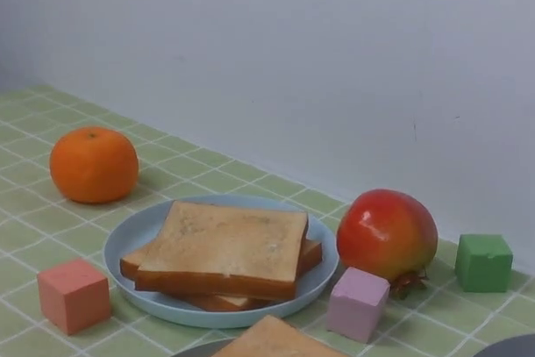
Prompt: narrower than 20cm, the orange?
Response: Yes.

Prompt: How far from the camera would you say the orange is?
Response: 70.1cm.

